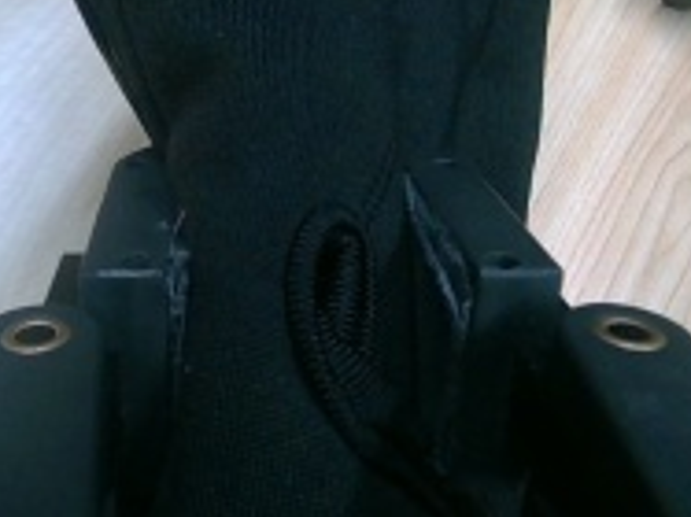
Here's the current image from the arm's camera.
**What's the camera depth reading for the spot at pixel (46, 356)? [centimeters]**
7.1

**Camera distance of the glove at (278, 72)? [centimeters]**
9.8

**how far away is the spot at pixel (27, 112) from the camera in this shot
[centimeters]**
20.3

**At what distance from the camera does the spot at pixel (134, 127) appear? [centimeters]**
21.2

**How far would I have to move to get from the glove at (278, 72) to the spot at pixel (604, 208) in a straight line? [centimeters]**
17.4

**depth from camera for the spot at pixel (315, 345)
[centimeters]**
9.1

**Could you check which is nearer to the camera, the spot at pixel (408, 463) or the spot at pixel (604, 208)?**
spot at pixel (408, 463)

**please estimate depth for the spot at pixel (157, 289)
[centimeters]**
8.2

